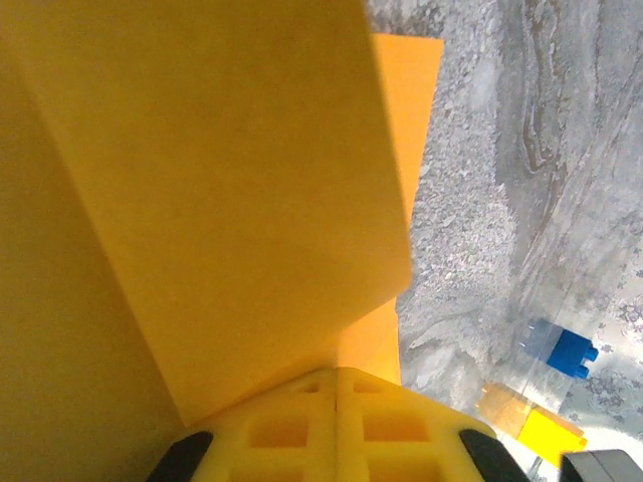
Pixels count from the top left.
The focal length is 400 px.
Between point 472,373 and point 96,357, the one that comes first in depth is point 96,357.
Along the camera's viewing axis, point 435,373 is 0.141 m out.
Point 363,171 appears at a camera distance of 0.073 m.
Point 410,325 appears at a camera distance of 0.113 m.
